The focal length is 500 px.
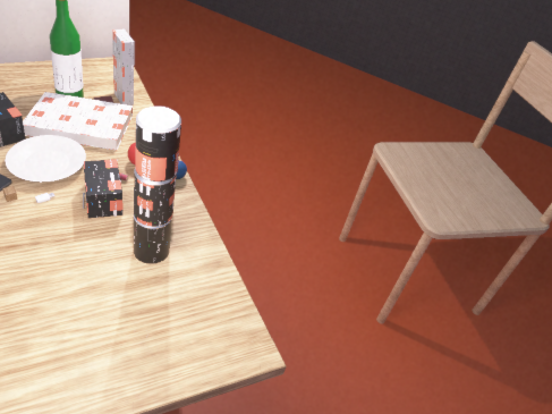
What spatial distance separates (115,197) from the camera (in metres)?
1.032

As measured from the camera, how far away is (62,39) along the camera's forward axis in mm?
1210

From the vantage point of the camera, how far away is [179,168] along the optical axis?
1165 millimetres

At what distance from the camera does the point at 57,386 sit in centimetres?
77.7

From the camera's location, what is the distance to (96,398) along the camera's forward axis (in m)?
0.777

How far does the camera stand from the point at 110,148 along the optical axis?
122.9 cm

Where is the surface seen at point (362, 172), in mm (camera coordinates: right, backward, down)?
(397, -2401, -165)

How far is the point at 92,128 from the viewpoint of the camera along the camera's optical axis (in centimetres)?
122.4

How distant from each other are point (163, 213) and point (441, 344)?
1228mm

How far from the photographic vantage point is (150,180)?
0.838m

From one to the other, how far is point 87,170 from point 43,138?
0.224m

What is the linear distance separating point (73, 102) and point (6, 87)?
22.9cm

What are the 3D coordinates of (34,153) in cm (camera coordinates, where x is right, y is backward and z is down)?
(-58.5, -115.7, -13.0)

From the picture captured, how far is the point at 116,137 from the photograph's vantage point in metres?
1.216

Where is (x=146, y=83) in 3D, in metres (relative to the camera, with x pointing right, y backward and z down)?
(-0.705, -2.639, -0.673)
